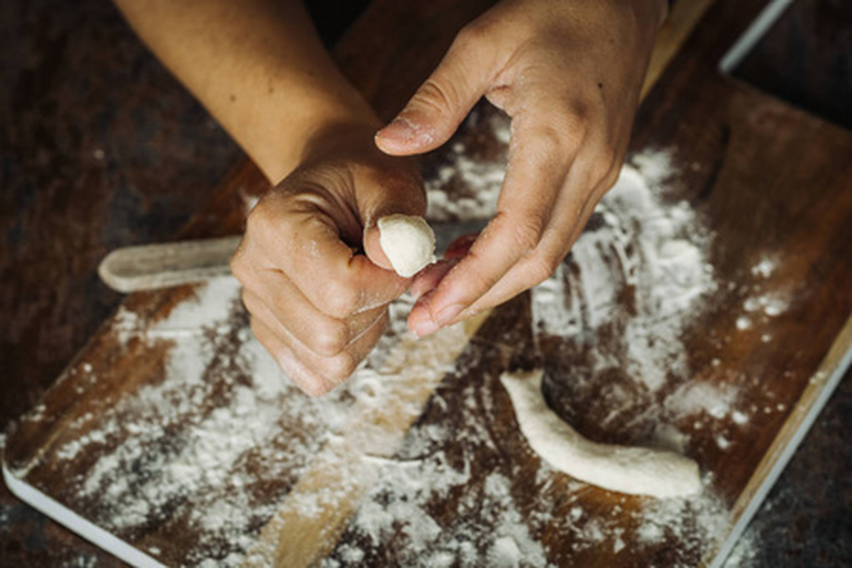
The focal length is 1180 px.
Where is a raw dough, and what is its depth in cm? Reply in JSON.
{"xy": [595, 455], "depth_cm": 52.1}
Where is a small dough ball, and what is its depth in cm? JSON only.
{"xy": [408, 243], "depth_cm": 42.3}
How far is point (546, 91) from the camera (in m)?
0.466
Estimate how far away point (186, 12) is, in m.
0.582
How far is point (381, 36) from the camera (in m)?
0.645
